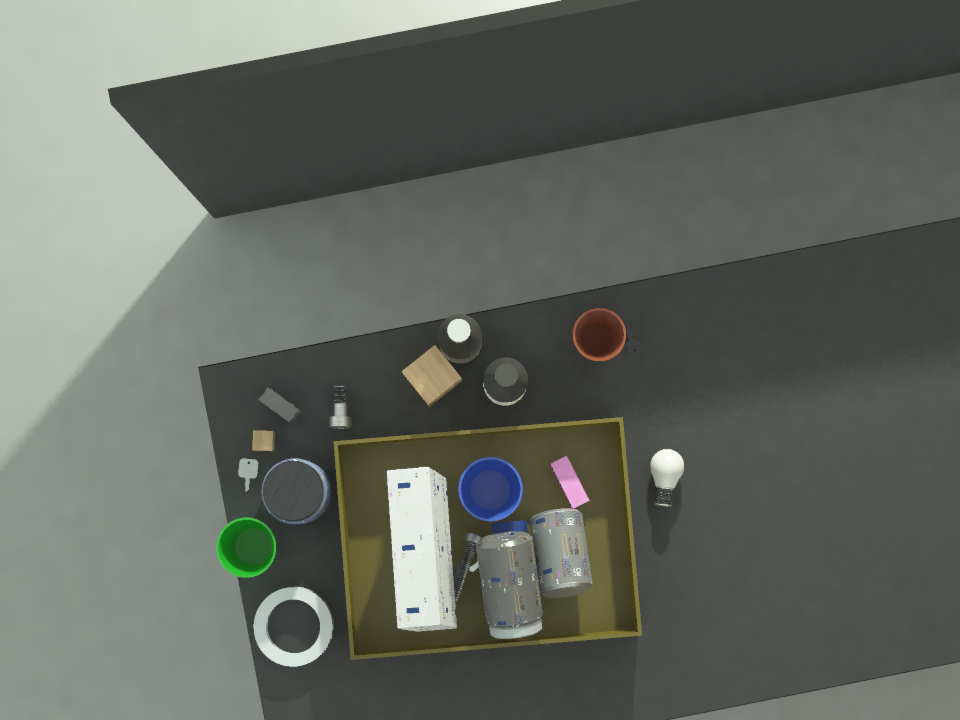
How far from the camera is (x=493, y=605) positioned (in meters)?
2.909

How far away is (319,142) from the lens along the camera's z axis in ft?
10.811

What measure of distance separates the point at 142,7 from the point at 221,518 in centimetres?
92.1

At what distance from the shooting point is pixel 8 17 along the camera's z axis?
3.840 m

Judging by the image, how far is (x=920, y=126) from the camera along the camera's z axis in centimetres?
382.2

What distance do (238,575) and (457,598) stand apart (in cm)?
30.2

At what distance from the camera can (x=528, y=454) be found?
3.037 m

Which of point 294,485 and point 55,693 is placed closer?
point 294,485

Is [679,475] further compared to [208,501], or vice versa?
[208,501]

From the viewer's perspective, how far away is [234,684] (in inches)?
147.75

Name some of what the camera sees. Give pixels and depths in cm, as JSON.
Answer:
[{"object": "block", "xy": [279, 405], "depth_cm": 301.0}, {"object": "cube", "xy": [432, 375], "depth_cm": 298.9}]

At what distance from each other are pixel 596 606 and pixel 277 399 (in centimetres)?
53.3

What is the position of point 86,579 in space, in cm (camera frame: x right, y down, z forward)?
(-68.8, 38.4, 376.7)

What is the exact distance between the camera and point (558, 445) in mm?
3038

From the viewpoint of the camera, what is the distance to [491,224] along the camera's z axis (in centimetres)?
381.1

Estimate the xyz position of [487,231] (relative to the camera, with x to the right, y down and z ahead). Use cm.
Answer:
(1.3, -22.7, 381.0)

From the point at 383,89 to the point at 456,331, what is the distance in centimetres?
39.7
